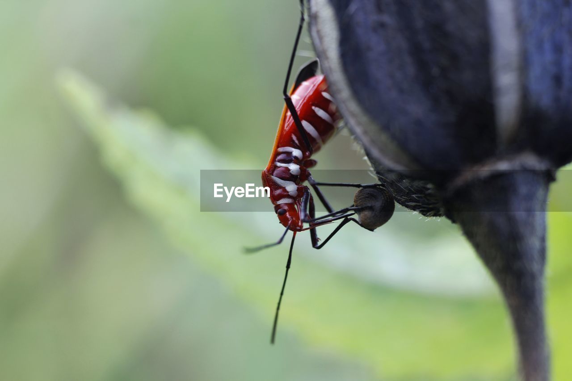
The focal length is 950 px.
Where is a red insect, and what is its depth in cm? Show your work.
Pixel: (296, 148)
Edges: (280, 221), (316, 61)
Size in pixels = sqrt((316 - 280)^2 + (221 - 61)^2) = 164 px
Physical size ≈ 1.4 cm
Distance = focal length * physical size / size in pixels = 950 * 1.4 / 164 = 8.1 cm
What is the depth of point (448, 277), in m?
0.092
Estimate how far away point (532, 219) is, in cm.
5.2
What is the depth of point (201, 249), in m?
0.098
